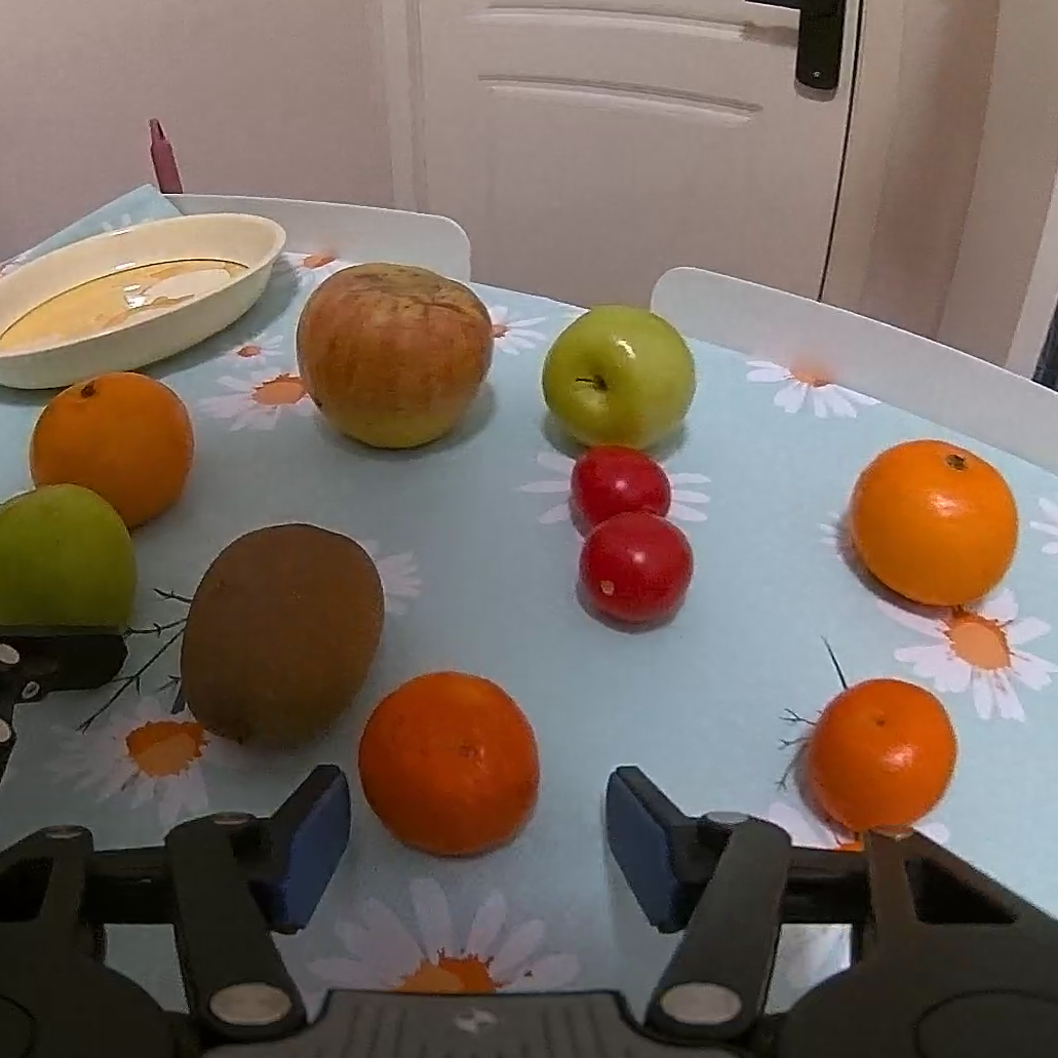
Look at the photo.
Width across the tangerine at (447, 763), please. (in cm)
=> 3.8 cm
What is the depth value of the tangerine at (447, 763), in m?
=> 0.151 m
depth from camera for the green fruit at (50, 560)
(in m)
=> 0.183 m
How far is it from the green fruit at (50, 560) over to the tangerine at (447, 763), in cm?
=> 12.0 cm
